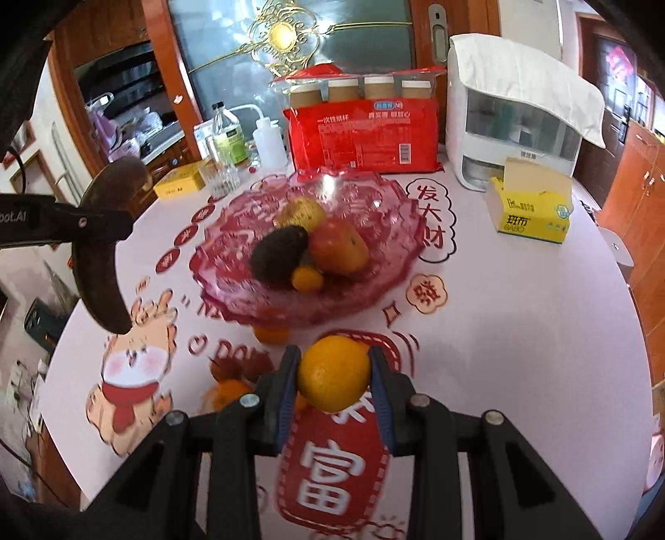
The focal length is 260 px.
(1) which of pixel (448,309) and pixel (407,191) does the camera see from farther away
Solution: pixel (407,191)
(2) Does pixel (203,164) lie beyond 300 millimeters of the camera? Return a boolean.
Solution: true
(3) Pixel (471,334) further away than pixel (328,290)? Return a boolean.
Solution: false
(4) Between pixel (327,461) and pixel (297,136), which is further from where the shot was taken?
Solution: pixel (297,136)
